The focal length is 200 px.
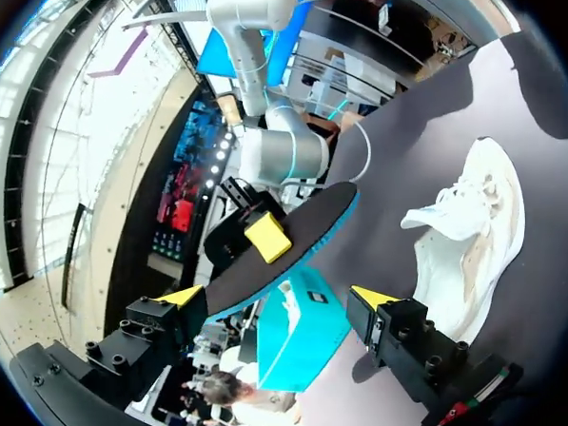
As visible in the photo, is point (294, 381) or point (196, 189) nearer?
point (294, 381)

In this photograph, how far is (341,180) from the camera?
0.81m

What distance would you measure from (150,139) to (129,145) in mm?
644

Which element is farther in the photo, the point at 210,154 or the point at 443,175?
the point at 210,154

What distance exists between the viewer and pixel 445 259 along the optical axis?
0.17m

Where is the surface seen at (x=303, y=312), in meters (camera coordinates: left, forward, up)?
(-0.044, 0.396, -0.214)

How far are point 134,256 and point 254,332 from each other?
5.24m

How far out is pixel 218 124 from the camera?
5.64 metres

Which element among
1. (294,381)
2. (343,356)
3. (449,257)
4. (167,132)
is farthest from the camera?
(167,132)

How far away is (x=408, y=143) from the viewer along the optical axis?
1.338 feet

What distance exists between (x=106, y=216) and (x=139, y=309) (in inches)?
250.05

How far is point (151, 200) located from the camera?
5041 mm

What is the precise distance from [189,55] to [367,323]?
19.254ft

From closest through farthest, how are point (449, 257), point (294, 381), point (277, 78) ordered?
1. point (449, 257)
2. point (294, 381)
3. point (277, 78)

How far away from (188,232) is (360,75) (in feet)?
19.92

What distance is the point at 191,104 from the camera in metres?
5.17

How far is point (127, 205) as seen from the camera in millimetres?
4244

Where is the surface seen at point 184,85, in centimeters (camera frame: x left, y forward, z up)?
(294.0, 455.6, 381.6)

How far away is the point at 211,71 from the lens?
1.12 metres

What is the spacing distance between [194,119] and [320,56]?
4445mm

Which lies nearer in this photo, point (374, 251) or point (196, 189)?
point (374, 251)

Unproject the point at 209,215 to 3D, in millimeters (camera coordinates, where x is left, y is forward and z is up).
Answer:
(2329, 6038, -75)

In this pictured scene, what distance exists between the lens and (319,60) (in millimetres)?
2593
